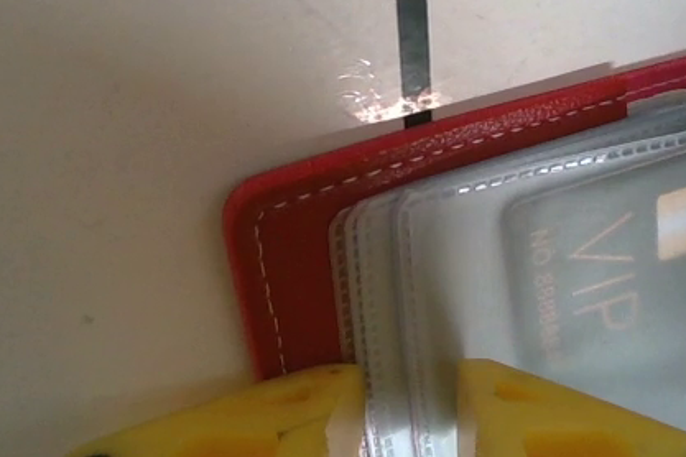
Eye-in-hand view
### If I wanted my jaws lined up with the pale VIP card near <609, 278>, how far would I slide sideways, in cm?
3.1 cm to the right

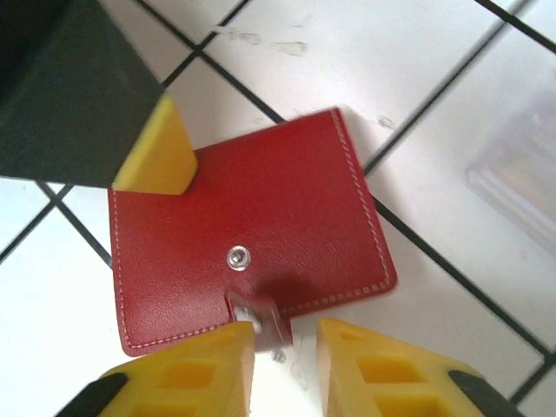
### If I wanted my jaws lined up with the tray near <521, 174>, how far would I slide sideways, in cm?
9.6 cm to the right

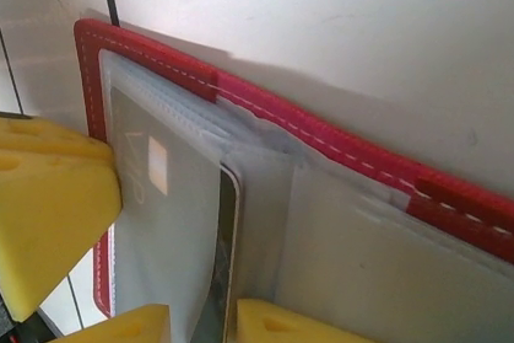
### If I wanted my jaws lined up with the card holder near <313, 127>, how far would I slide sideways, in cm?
1.8 cm to the right

